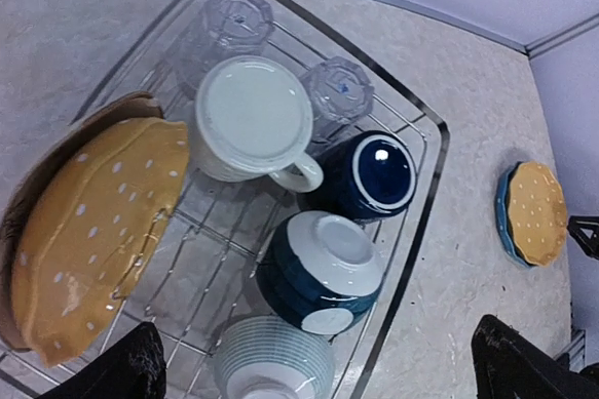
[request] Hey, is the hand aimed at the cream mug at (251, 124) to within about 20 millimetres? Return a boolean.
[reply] false
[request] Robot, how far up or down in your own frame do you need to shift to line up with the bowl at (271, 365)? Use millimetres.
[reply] down: 160
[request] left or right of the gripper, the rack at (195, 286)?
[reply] left
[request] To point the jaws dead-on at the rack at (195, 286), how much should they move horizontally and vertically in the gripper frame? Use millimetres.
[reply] left: 116 and down: 168
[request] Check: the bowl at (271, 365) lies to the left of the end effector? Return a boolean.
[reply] true
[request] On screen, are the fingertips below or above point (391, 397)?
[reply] above
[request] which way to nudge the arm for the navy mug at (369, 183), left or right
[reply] right
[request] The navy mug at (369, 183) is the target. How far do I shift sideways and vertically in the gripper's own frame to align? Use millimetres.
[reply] right: 50 and down: 67
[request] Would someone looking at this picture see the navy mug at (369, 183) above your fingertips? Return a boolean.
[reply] true
